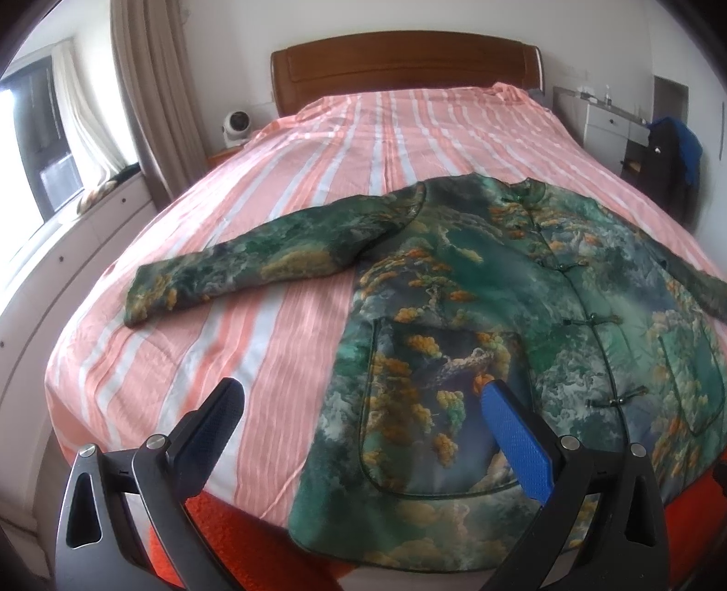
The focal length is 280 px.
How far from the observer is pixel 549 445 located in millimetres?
61

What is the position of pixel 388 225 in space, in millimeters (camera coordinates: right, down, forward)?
(33, -93, 365)

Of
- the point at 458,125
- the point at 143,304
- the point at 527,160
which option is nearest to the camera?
the point at 143,304

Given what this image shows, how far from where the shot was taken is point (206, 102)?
149.2 cm

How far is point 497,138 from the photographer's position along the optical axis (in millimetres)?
889

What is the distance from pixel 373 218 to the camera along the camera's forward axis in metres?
0.38

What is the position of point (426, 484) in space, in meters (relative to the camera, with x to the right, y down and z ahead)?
(0.045, 0.133, 0.165)

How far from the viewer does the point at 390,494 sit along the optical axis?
0.16 metres

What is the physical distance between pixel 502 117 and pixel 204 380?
162.3 cm

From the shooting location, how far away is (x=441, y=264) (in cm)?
32.0

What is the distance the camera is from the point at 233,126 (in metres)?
1.52

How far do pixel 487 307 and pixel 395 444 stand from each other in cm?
16.2

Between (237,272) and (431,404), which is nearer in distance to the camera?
(431,404)

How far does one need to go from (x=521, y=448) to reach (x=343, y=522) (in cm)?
14.4

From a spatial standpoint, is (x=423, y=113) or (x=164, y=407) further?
(x=423, y=113)

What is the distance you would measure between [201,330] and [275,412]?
16.7 centimetres

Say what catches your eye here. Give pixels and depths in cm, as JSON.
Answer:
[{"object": "headboard", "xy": [401, 65], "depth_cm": 126.4}, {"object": "bed", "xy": [318, 148], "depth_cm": 86.4}, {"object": "jacket", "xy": [525, 290], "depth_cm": 28.0}, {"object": "small fan", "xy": [235, 126], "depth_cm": 152.9}]

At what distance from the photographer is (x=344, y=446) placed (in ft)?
0.60
